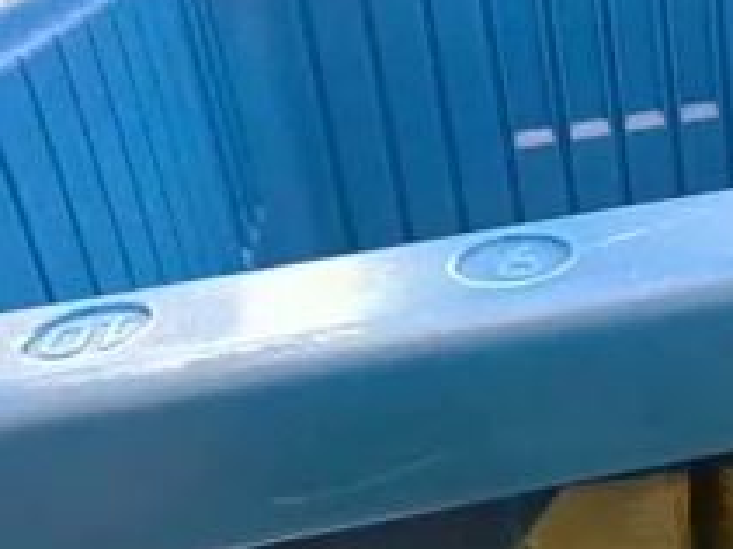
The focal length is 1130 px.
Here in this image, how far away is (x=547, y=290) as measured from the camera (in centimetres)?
9.4

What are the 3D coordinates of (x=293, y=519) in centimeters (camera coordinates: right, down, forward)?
(-0.6, 2.0, 9.8)

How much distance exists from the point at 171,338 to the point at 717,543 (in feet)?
0.158

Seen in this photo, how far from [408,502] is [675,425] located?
2.4 cm

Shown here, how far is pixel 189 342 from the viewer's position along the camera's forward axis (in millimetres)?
100

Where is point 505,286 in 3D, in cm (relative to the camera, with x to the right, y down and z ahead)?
(1.2, 0.1, 9.6)

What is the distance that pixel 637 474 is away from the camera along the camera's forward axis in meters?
0.089

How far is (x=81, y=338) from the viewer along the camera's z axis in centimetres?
10.5

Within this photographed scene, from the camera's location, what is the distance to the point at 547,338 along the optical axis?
0.299 feet

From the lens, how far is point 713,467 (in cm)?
9.0

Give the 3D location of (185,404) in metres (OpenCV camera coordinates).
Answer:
(-0.014, 0.010, 0.095)

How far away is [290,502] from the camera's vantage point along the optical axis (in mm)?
98

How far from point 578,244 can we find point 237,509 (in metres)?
0.037

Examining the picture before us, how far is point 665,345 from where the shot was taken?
0.091 metres

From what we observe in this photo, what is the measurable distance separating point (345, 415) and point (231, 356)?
1.0cm

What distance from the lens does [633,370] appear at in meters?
0.092

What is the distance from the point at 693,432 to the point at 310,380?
0.101ft
